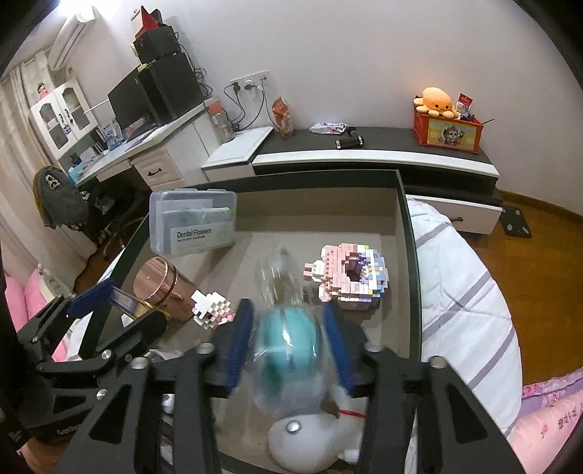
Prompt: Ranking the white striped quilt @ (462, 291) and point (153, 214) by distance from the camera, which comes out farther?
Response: point (153, 214)

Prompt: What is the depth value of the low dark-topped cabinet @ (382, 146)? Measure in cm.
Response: 86.5 cm

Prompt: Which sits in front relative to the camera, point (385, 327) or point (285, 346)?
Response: point (285, 346)

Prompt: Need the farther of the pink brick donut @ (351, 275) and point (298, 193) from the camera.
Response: point (298, 193)

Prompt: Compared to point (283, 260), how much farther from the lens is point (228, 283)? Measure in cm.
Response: 5.5 cm

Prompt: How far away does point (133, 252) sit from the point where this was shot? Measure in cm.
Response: 21.9 cm

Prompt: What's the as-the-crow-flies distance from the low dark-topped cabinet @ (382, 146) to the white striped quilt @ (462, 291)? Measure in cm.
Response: 92.2 cm

